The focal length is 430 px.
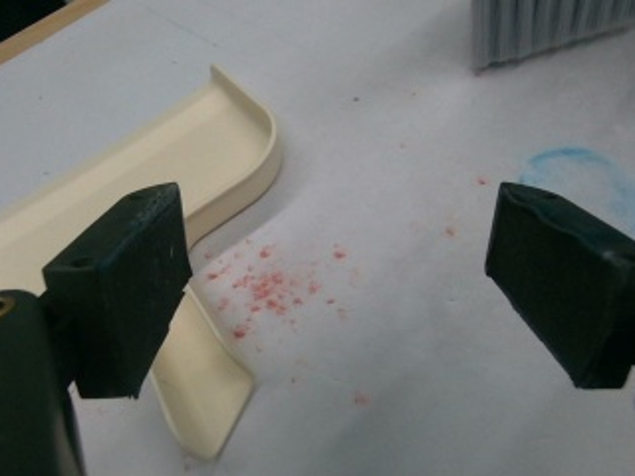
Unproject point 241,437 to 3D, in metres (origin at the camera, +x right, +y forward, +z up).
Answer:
(-0.026, 0.145, -0.068)

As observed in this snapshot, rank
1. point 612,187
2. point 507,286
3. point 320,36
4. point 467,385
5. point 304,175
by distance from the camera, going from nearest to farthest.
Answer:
point 507,286, point 467,385, point 612,187, point 304,175, point 320,36

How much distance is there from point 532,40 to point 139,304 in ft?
0.738

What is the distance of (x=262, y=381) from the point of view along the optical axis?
15.4 centimetres

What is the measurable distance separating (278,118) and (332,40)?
0.234 feet

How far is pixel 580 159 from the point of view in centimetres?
17.9

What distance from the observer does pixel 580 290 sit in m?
0.079

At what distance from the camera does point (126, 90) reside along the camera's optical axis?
28.0 centimetres

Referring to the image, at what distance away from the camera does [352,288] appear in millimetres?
168

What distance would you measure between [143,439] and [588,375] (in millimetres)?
140

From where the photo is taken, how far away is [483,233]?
17.0cm

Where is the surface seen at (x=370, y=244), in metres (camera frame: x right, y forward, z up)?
(0.021, 0.177, -0.003)

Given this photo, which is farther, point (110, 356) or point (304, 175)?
point (304, 175)

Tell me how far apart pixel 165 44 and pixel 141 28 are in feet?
0.131

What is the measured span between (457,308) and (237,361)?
80 millimetres

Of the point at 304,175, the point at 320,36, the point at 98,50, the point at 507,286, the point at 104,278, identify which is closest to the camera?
the point at 104,278

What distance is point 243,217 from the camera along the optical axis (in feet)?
0.651

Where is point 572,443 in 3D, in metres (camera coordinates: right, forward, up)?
(0.075, 0.126, -0.060)

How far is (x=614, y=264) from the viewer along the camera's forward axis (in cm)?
7.2

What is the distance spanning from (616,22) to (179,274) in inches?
9.76

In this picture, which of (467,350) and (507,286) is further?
(467,350)

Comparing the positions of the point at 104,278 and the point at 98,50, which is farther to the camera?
the point at 98,50

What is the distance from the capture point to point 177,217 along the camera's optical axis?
0.333 ft
